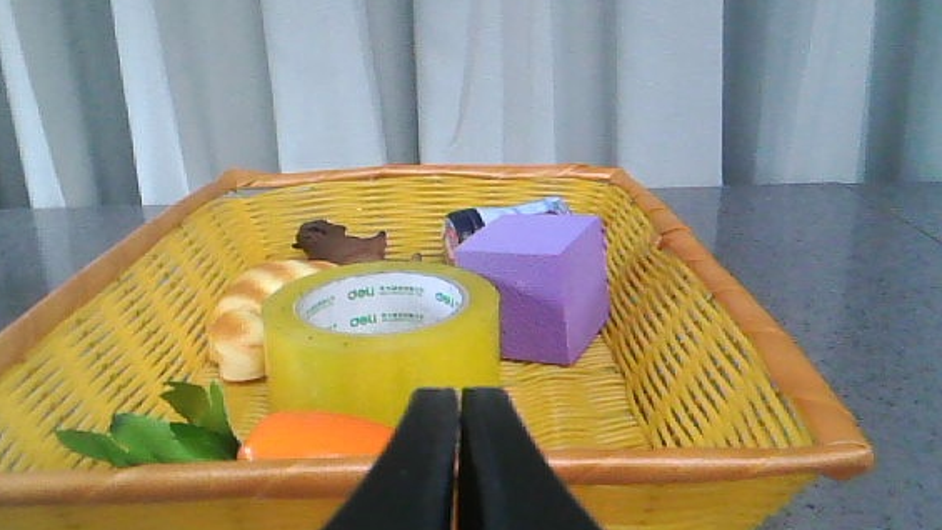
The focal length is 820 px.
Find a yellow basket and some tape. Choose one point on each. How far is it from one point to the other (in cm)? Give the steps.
Yellow basket: pixel (694, 417), depth: about 31.0 cm
Tape: pixel (399, 337), depth: about 32.9 cm
Difference across the image: about 11.6 cm
Depth difference = 32.9 - 31.0 = 1.9 cm
Total distance = sqrt(difference across the image^2 + depth difference^2) = sqrt(11.6^2 + 1.9^2) = 11.8 cm
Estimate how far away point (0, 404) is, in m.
0.276
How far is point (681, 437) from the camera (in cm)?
31.2
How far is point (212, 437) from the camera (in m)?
0.295
